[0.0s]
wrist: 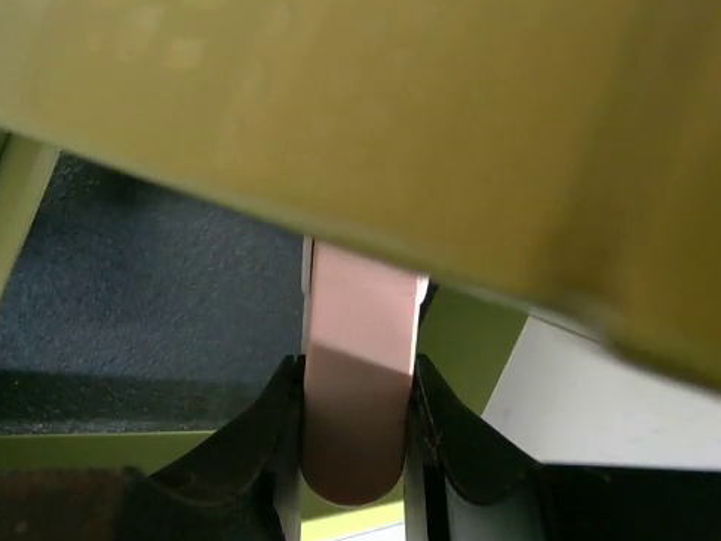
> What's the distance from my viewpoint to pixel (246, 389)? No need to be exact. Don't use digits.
twenty-five centimetres
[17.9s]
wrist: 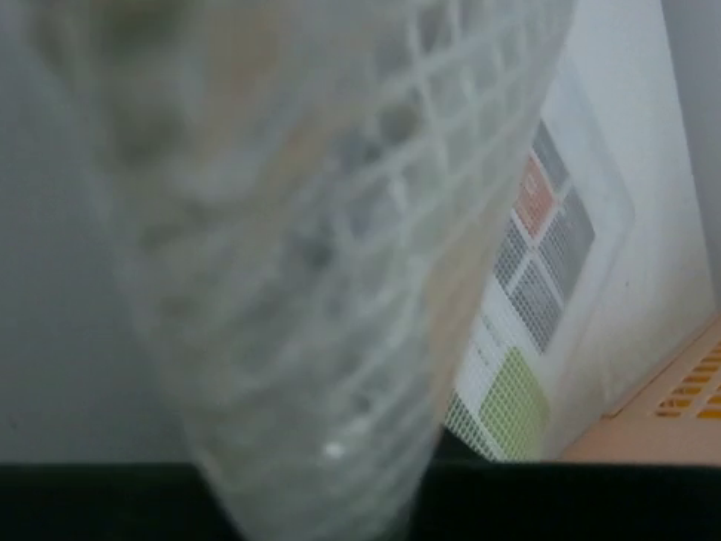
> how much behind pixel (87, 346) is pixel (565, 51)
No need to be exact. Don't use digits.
eighteen centimetres
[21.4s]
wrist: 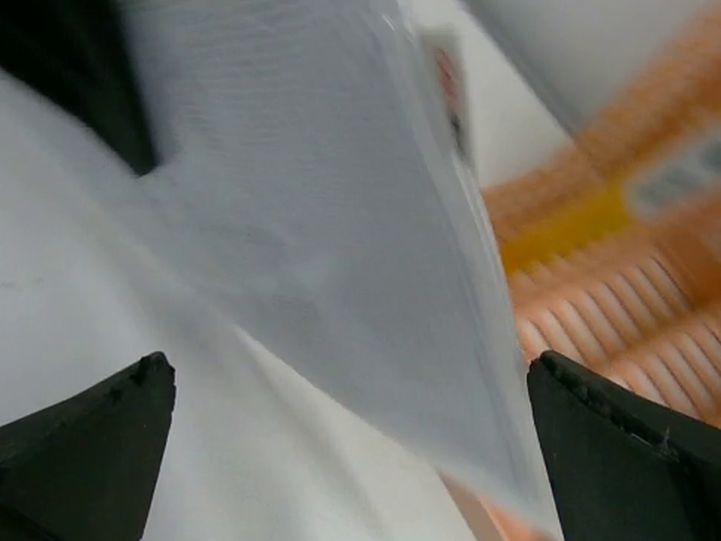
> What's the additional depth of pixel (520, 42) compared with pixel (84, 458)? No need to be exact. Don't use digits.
fifty-nine centimetres
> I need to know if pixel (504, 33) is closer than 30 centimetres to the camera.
nope
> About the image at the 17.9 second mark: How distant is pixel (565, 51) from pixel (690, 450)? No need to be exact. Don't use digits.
twenty centimetres
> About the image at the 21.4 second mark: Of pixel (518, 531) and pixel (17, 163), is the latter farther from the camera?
yep
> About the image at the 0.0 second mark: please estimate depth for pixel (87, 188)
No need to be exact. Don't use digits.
eighteen centimetres
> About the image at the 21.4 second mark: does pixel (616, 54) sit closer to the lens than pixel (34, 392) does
nope
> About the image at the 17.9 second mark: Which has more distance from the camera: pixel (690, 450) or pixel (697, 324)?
pixel (697, 324)
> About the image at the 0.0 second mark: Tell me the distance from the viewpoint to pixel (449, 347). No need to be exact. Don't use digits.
thirty-two centimetres
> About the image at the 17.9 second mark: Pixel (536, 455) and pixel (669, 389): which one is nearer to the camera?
pixel (536, 455)
